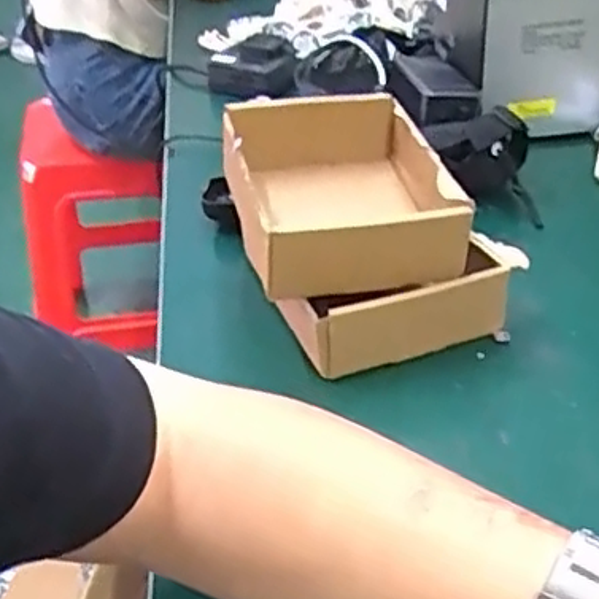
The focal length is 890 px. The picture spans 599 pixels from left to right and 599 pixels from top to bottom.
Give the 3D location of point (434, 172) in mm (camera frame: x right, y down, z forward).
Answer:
(88, -82, 582)

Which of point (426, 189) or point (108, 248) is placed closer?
point (426, 189)

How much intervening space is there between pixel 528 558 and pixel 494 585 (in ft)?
0.050

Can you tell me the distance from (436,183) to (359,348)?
118 millimetres

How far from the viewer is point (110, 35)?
1.301 m

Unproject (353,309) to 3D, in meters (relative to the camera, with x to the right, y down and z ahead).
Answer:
(0.033, 0.006, 0.543)

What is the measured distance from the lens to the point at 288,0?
1.080 metres

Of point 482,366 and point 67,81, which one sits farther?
point 67,81

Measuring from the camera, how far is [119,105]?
4.402ft

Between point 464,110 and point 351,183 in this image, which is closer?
point 351,183

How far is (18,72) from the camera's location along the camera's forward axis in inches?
109.77

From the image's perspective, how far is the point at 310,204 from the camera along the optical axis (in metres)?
0.675

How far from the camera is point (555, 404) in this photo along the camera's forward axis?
55.6 cm

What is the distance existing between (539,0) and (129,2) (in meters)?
0.707

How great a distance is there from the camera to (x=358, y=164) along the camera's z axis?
688 mm

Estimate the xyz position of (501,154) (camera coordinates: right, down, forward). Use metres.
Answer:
(0.163, -0.117, 0.721)

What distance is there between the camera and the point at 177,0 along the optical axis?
3.984 ft

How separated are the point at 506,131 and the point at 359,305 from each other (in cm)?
25.4

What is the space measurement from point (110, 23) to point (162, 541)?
1.070 meters

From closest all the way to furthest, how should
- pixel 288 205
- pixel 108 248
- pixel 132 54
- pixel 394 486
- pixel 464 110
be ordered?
pixel 394 486 → pixel 288 205 → pixel 464 110 → pixel 132 54 → pixel 108 248

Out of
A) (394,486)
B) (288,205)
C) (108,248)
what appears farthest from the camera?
(108,248)

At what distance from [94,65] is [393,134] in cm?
80.7

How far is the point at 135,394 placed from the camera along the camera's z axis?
375 mm
